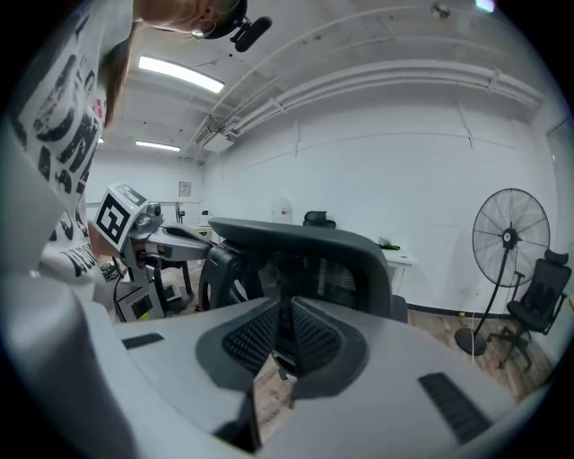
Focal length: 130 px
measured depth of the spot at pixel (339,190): 1.66m
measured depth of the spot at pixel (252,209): 2.69m
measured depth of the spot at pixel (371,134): 1.34m
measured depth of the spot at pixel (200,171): 4.36m
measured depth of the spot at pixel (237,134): 2.41m
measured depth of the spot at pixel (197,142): 2.72m
